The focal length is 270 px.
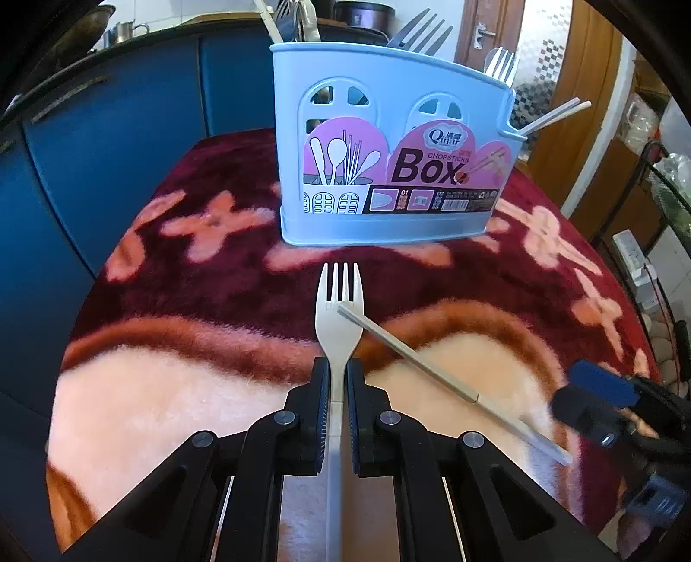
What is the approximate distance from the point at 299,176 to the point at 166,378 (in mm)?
140

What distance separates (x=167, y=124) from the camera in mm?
369

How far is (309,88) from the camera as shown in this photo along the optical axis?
0.108m

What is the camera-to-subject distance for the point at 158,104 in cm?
32.1

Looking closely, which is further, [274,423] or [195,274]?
[195,274]

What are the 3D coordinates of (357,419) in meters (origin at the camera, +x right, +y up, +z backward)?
(0.006, -0.040, -0.080)

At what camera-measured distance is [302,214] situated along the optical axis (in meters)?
0.176

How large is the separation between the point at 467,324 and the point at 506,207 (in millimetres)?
205

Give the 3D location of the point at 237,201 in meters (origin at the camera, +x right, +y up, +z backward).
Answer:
(-0.095, 0.088, -0.225)

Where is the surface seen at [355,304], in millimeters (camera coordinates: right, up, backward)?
(8, -4, -144)

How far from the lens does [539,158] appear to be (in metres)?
1.021

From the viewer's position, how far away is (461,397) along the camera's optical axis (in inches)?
4.82

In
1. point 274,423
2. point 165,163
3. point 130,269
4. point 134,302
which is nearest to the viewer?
point 274,423

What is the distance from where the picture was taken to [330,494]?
0.091 meters

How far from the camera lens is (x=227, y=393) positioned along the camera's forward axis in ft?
0.377

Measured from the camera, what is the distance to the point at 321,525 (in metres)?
0.082

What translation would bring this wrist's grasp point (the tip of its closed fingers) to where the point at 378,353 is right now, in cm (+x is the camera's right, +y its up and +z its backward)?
(2.0, 0.5, -0.5)

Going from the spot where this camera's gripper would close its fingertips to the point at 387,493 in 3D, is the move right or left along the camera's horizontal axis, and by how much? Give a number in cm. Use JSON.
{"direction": "right", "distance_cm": 2.1}

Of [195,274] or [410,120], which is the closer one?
[410,120]

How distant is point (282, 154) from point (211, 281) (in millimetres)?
92

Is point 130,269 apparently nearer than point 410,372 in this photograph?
No

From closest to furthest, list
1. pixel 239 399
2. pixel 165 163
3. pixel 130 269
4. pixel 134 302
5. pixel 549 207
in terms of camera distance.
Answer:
pixel 239 399 < pixel 134 302 < pixel 130 269 < pixel 549 207 < pixel 165 163

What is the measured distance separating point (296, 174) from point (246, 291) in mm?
78

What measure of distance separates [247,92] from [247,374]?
67.8 cm

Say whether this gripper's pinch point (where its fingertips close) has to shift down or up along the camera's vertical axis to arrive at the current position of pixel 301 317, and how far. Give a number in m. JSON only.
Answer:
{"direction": "up", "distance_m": 0.023}

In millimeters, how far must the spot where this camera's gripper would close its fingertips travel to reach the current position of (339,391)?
17

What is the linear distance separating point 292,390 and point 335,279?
0.242 ft
